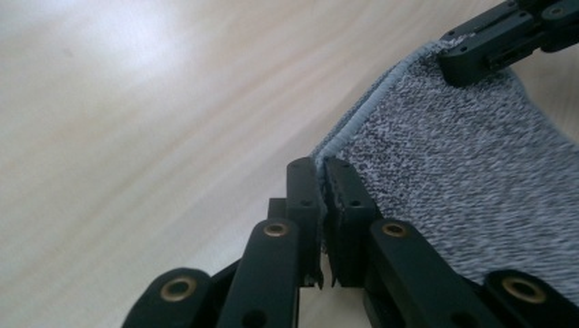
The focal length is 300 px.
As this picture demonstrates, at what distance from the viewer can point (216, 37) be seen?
0.646 ft

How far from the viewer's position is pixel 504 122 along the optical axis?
160 millimetres

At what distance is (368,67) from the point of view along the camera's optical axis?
196 mm

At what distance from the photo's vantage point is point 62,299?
0.115m

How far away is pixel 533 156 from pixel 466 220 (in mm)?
62

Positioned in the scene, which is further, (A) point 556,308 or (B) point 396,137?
(B) point 396,137

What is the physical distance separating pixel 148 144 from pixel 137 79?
0.154 ft

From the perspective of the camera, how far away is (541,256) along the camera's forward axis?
0.115m

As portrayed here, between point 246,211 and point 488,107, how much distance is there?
141 mm

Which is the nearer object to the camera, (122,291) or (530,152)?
(122,291)

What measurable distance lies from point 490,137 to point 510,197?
1.44 inches

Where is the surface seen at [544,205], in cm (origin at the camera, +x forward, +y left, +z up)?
(13.1, -11.5, -1.9)

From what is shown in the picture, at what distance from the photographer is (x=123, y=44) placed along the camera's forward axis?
0.186 m

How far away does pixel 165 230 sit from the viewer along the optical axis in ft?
0.434

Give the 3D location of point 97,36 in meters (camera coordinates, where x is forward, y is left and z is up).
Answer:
(0.188, 0.122, 0.081)

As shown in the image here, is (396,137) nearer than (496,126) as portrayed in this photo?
Yes

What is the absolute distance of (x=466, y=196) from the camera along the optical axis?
0.436 ft
